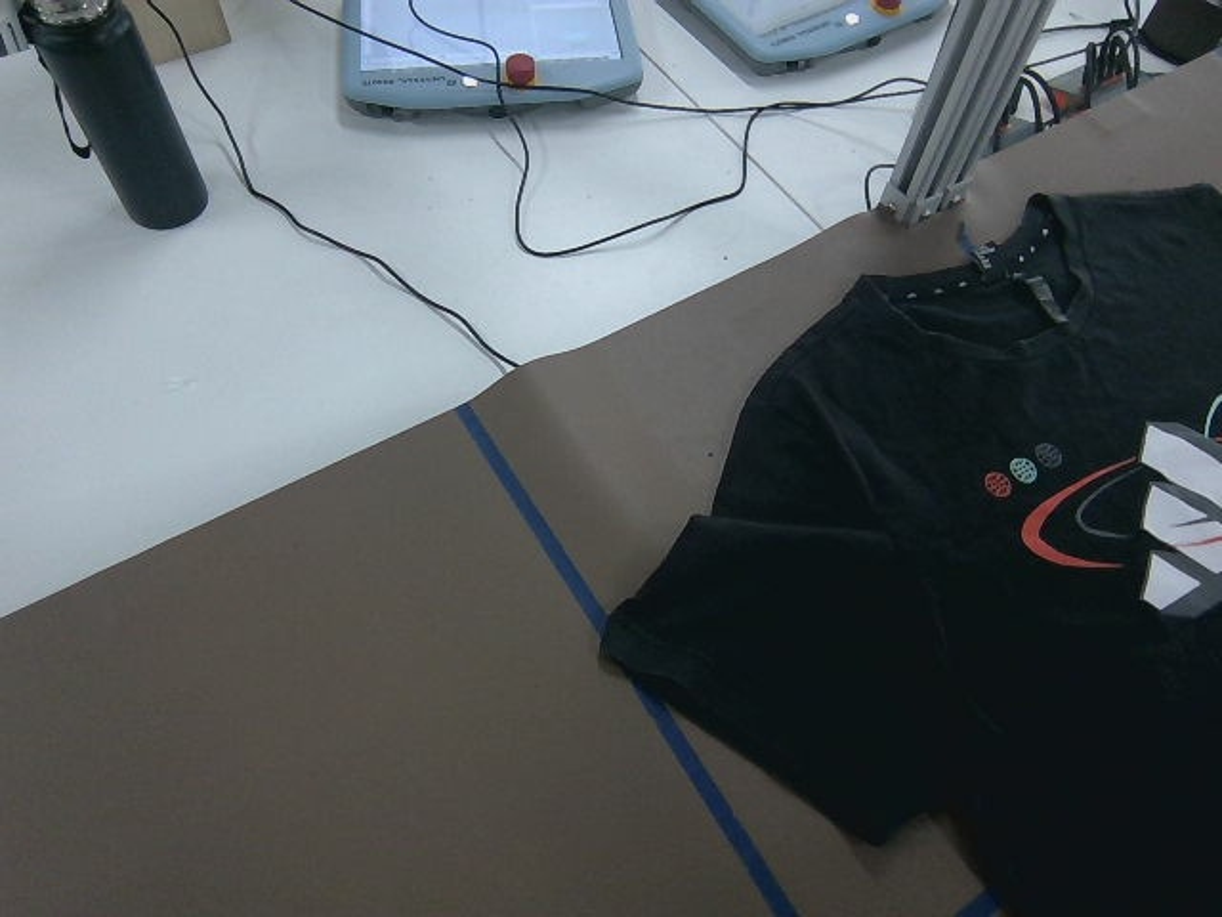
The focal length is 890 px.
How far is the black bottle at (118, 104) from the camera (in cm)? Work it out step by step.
True span ≈ 6.9 cm
Opposite edges: (83, 125), (159, 81)
Span in the image = √((159 − 83)² + (125 − 81)²) = 88 px
Distance from the camera = focal length × true span ÷ span in the image = 890 × 6.9 ÷ 88 = 69.8 cm
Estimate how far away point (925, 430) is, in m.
0.589
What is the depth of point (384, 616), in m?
0.507
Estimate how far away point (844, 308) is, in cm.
63.6
